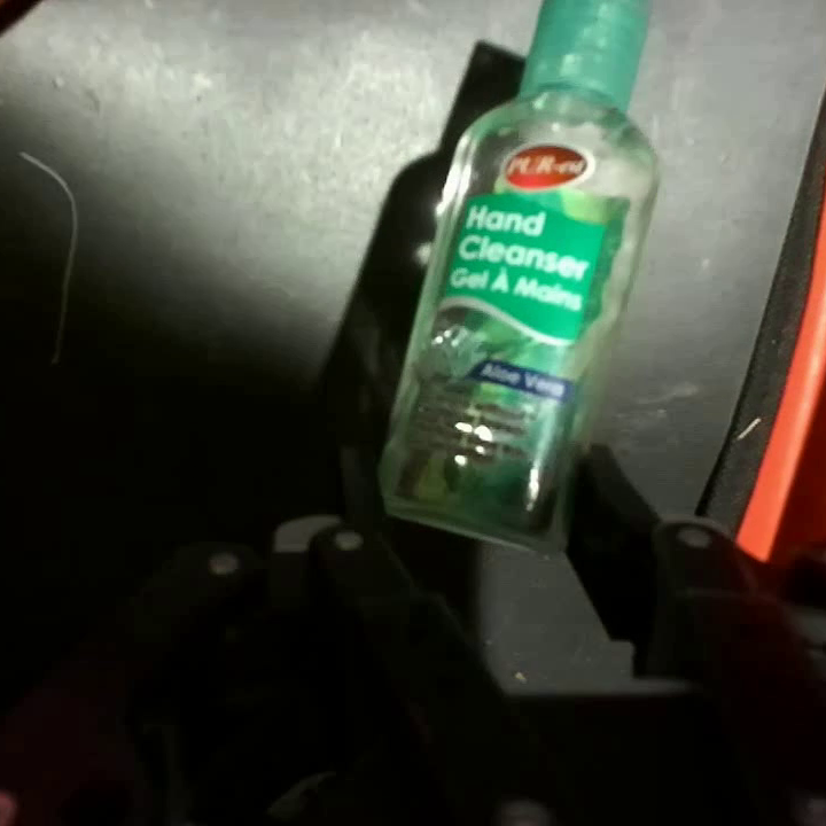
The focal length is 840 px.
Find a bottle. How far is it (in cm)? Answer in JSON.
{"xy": [507, 310], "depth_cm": 14.8}
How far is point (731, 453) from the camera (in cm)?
23.2
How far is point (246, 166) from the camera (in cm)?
20.0
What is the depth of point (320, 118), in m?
0.20
